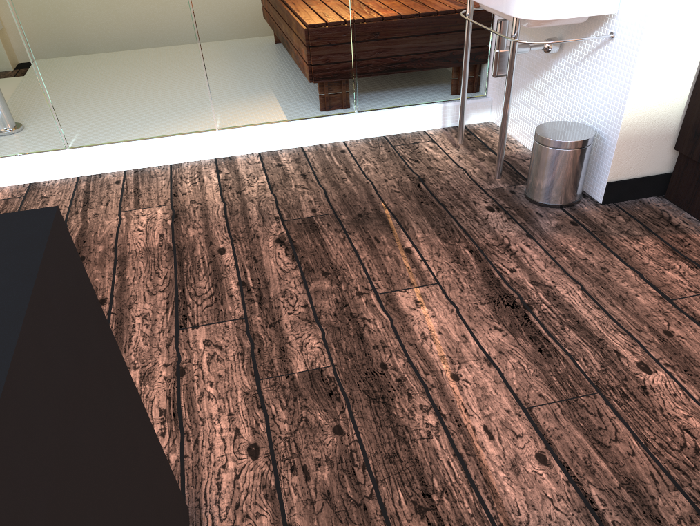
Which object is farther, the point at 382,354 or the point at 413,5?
the point at 413,5

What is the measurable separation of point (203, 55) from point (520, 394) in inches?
80.2

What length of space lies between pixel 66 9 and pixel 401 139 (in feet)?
5.17

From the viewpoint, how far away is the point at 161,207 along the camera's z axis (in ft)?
8.45

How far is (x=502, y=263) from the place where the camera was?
6.88ft

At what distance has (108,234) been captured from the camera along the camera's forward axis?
2400 millimetres

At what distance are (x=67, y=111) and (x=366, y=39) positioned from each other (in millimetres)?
1386

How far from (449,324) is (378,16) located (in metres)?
1.66

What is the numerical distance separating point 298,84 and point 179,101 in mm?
554

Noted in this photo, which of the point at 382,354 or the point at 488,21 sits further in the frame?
the point at 488,21

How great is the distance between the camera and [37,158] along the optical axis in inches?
110

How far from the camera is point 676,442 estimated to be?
1.43 meters

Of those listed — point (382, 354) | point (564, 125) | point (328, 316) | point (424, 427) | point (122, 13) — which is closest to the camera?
point (424, 427)

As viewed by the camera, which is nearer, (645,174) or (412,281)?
(412,281)

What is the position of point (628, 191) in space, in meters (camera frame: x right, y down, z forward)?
(1.09, -0.28, 2.41)

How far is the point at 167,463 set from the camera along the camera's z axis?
1.22 meters

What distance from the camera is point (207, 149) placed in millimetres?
2966

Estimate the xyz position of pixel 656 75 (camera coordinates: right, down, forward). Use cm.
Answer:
(106, -65, 215)

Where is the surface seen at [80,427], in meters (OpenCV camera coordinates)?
(-0.32, 0.20, 0.73)

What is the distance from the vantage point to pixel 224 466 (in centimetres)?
144

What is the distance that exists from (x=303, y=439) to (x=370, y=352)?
36 centimetres

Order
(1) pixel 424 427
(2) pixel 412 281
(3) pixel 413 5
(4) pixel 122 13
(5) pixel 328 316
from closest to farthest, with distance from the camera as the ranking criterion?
(1) pixel 424 427
(5) pixel 328 316
(2) pixel 412 281
(4) pixel 122 13
(3) pixel 413 5

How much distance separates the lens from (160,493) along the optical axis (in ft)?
3.59
